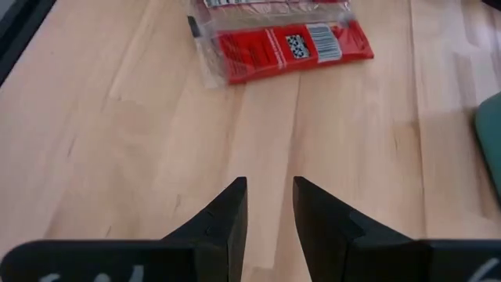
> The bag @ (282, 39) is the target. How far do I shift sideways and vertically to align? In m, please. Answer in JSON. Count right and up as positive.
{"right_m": 0.017, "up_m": 0.062}
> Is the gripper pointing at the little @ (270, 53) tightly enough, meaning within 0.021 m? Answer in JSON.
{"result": false}
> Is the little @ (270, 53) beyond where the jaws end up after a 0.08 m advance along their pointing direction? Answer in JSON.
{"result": true}
